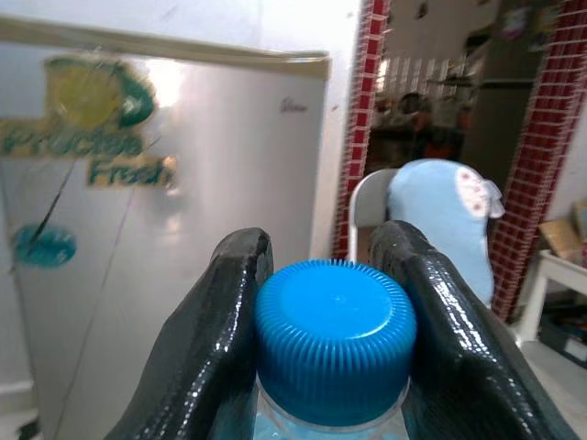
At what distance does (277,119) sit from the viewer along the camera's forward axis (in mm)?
567

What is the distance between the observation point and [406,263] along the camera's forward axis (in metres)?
0.075

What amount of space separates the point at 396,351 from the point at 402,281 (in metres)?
0.018

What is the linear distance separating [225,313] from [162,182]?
51.0cm

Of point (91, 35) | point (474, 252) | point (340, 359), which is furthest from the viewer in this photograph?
point (474, 252)

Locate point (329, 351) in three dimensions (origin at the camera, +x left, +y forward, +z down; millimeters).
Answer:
(-6, 58, 21)

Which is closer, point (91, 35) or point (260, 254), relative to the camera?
point (260, 254)

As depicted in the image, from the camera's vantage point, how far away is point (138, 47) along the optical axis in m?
0.462

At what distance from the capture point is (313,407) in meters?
0.062

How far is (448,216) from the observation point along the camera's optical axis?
1.070 metres

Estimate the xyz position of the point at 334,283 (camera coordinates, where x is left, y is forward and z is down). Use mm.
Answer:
(-8, 71, 13)

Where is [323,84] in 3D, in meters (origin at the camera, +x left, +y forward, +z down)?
(-0.048, 0.580, -0.208)

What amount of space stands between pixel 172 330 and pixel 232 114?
0.510 metres

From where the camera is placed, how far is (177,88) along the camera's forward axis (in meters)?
0.497

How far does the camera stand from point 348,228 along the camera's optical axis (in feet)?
3.671

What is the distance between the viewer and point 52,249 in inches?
20.34

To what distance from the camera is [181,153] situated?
530 mm

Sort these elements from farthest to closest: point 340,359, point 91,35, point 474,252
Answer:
point 474,252 > point 91,35 > point 340,359

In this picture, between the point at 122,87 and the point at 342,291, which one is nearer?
the point at 342,291

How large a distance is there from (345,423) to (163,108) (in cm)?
50.7

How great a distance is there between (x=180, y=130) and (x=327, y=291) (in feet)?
1.630

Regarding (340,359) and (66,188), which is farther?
(66,188)

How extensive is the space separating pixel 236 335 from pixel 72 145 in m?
0.512
